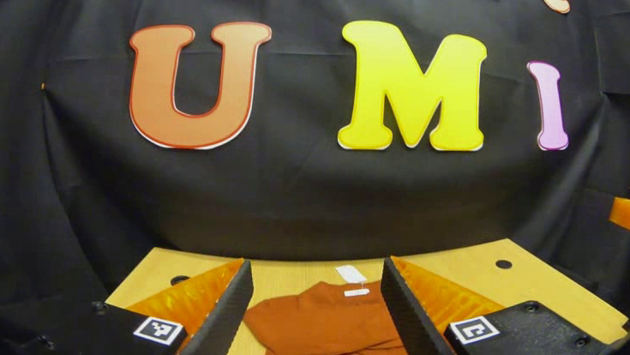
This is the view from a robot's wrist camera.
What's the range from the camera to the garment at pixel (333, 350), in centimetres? Depth: 40.1 cm.
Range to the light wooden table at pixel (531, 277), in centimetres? Approximately 56.5 cm.
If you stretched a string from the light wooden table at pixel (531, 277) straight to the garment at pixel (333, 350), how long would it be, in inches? About 24.0 in.
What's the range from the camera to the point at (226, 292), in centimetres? Around 11.1 cm.
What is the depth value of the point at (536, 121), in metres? Roughly 0.630 m.
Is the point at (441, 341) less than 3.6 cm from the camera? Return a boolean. False
